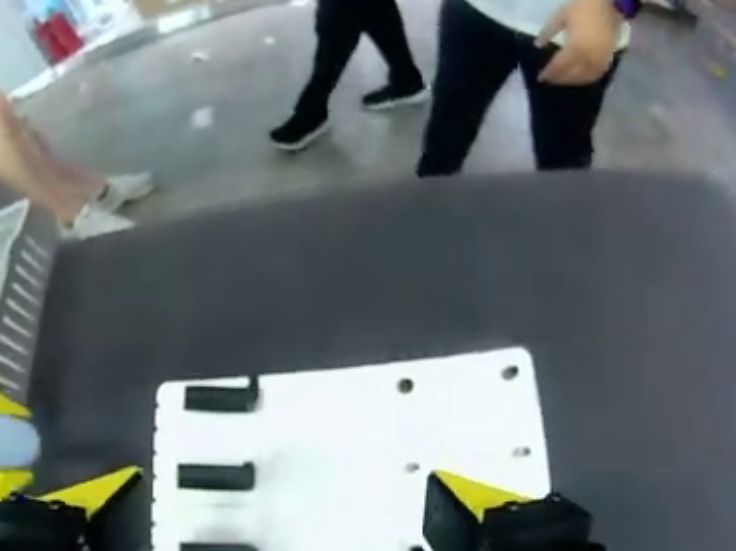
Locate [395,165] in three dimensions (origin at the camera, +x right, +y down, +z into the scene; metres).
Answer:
(0.101, -0.376, 1.403)

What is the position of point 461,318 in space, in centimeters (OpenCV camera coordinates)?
(7.3, 3.2, 32.4)

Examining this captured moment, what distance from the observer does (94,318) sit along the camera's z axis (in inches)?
13.60

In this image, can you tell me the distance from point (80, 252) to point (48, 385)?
157 mm

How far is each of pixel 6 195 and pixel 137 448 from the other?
87.6 cm

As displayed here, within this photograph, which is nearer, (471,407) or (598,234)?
(471,407)

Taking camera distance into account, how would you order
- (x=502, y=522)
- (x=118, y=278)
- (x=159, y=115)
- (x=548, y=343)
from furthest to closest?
1. (x=159, y=115)
2. (x=118, y=278)
3. (x=548, y=343)
4. (x=502, y=522)

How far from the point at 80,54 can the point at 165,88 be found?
125.2cm

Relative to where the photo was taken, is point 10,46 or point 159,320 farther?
point 10,46

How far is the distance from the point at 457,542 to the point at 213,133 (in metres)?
1.764

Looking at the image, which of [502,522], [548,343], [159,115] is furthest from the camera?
[159,115]

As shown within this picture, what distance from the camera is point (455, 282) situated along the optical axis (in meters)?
0.340

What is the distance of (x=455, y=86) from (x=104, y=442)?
0.925 meters

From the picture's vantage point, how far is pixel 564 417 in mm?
278

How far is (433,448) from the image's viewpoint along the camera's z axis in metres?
0.271

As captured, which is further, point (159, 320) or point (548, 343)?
point (159, 320)

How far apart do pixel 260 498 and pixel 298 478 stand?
0.031m

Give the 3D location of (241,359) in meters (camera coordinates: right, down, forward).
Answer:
(-0.100, 0.066, 0.317)

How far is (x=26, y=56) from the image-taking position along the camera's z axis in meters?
2.065

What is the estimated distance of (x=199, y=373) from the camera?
0.313 m

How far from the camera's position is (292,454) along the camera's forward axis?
0.274m

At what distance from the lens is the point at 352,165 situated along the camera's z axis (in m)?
1.418

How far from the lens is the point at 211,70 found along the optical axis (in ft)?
6.142
